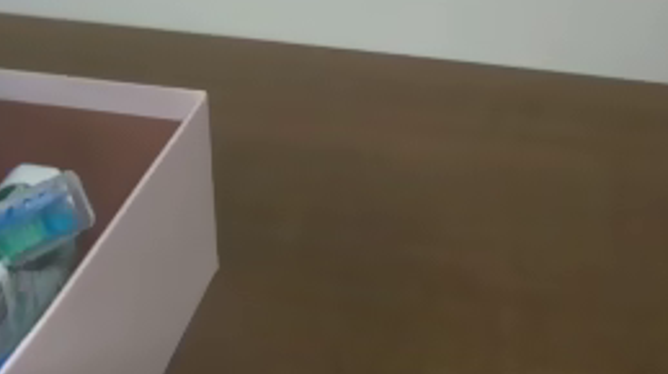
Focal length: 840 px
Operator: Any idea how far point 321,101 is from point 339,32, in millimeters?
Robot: It comes to 101 millimeters.
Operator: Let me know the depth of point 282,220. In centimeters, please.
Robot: About 44.1 centimeters.
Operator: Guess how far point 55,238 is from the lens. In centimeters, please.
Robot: Around 31.6 centimeters.
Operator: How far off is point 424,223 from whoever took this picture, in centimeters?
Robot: 44.1 centimeters from the camera.
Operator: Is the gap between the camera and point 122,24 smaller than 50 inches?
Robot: yes
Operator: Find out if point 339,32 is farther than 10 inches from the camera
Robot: yes
